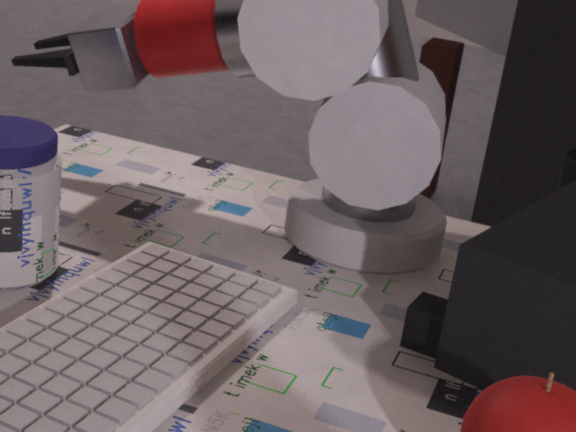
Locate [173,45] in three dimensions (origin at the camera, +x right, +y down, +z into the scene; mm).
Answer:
(-89, -133, 757)

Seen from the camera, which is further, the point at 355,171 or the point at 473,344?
the point at 355,171

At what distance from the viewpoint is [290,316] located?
2.309ft

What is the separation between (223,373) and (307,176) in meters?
2.356

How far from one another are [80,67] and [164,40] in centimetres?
7.4

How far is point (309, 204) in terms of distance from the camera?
0.815 metres

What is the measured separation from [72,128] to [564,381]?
2.013ft

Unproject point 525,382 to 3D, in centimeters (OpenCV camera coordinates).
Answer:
(12.5, 8.8, 52.1)

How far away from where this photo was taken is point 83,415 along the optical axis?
53.3 centimetres

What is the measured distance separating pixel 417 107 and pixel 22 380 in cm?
35.6

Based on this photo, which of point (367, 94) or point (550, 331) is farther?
point (367, 94)

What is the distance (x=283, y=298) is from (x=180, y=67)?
0.682ft

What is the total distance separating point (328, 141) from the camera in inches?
29.97

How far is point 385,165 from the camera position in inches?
29.91

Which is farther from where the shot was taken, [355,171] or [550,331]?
[355,171]

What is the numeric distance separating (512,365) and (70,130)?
0.573m

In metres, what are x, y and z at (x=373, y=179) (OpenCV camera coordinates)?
(0.067, -0.028, 0.766)

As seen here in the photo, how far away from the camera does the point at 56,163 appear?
0.679 m

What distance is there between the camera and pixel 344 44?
2.276 feet

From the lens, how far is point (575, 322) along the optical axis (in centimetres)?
59.2

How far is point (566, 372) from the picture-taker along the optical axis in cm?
60.4
